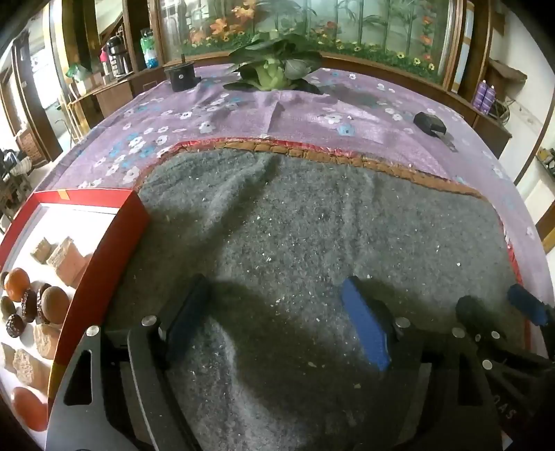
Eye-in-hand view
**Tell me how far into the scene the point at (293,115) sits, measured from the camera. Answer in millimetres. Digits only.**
270

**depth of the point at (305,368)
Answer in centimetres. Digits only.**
9

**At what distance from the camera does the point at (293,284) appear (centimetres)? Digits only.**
12

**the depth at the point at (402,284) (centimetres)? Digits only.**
12

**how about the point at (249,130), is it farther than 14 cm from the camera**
Yes.

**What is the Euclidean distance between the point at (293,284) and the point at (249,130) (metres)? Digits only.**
0.20

